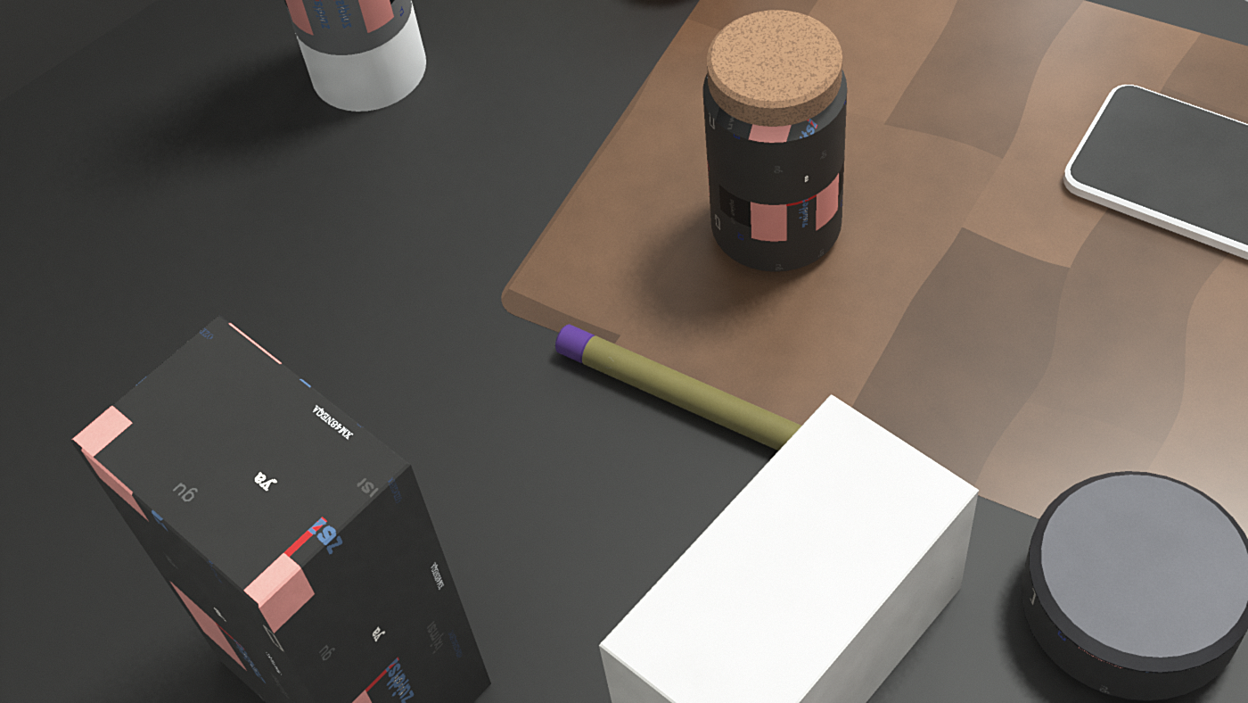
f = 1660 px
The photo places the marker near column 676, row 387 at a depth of 28 inches.
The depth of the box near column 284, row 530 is 20 inches.
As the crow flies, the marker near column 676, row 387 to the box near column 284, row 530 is 10 inches.
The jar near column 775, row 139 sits 27 inches from the camera.
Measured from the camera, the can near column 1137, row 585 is 25 inches away.
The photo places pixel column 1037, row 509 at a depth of 27 inches.
